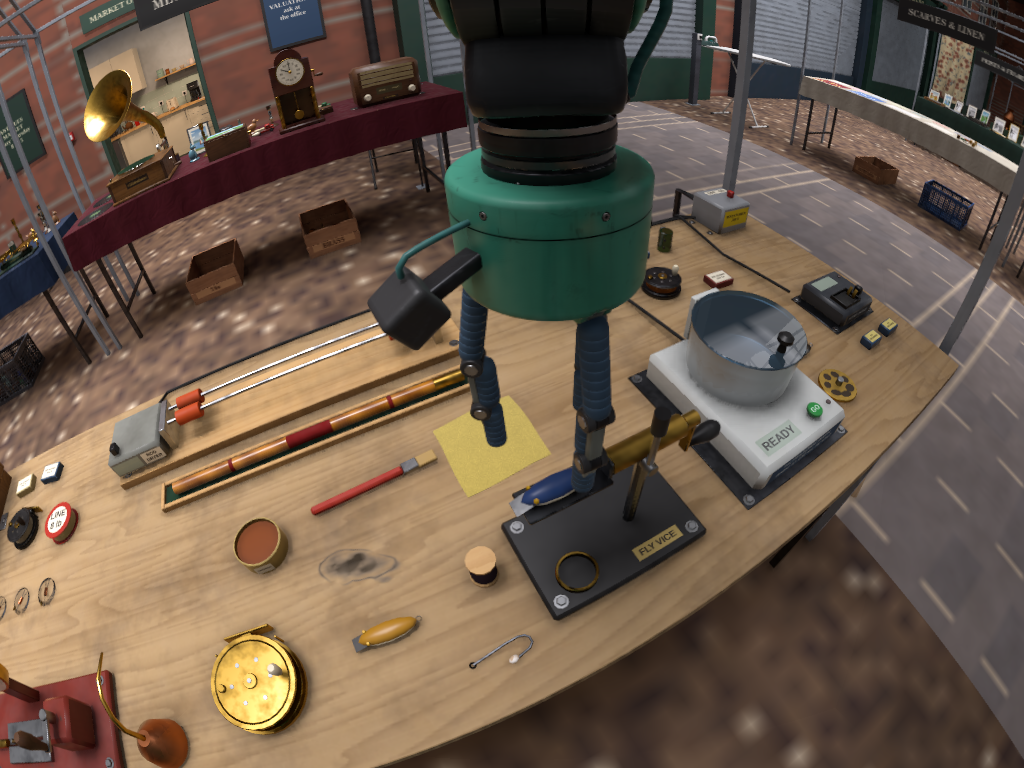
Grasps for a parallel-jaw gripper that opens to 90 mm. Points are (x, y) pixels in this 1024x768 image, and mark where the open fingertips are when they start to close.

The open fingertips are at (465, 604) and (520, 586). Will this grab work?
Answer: No

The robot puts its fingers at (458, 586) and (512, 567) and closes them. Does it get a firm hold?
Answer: Yes

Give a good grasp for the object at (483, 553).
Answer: [[460, 578], [506, 564]]

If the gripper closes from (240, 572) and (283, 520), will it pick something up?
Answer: Yes

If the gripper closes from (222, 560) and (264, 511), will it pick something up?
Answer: No

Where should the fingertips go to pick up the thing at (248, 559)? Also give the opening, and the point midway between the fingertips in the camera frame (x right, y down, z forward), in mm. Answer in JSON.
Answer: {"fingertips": [[240, 573], [286, 523]], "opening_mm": 88, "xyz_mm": [-306, 202, 512]}

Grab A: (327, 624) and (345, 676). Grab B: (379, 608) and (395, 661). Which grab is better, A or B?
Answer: B

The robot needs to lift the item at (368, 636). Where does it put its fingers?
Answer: [[378, 618], [391, 652]]

